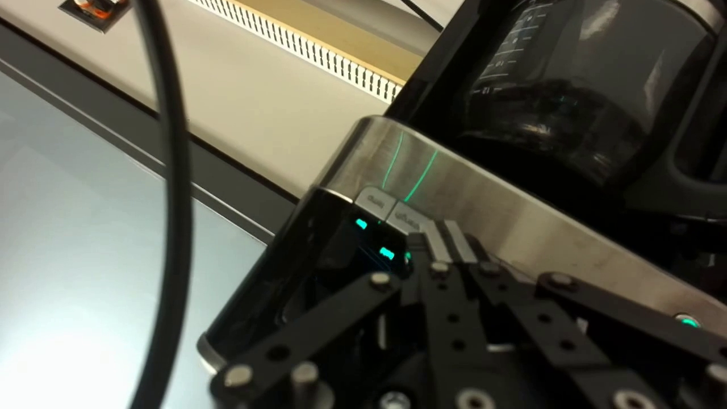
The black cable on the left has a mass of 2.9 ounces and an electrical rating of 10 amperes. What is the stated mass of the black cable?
The stated mass of the black cable is 2.9 ounces.

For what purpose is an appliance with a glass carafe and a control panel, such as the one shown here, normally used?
It is normally used for brewing coffee.

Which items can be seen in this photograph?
A coffee maker, a black cable, a robotic gripper and a pale surface.

Am I right that the point at (137, 173) is closer to the camera than the grey button at (406, 218), or not? Reply YES or NO.
NO

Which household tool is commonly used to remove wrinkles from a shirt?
A clothes iron.

Tell me the distance between the camera and the point at (414, 202).
18.4 centimeters

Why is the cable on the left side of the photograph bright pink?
It is not pink; the cable is black.

Next: the point at (234, 339) or the point at (429, 280), which is closer to the camera?
the point at (429, 280)

